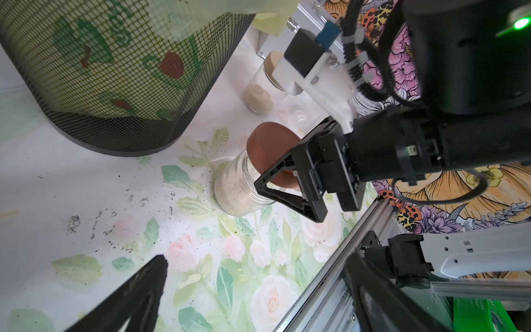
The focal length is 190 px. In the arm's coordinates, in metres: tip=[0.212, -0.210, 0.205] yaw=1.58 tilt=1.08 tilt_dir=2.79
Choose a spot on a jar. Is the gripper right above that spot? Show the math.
Jar: pixel (264, 93)
Where the gripper would land: (176, 268)
Offset right in the image ~ 0.109 m
Offset up in the image ~ 0.310 m
Image right, in the arm's axes = (cos(yaw), sin(yaw)) = (cos(1.58), sin(1.58)) = (-0.009, 1.000)
Image up, in the arm's axes = (-sin(yaw), cos(yaw)) = (-1.000, -0.009)
Move = offset right * image right + offset up * image up = 0.109 * (-0.009, 1.000) + 0.310 * (-1.000, -0.009) = (-0.311, 0.106) m
Goal = tip + move = (0.212, -0.210) + (-0.311, 0.106) = (-0.099, -0.104) m
Distance to move = sqrt((-0.311)**2 + 0.106**2) = 0.329 m
Lined up (within 0.02 m)? 0.329 >= 0.02, so no
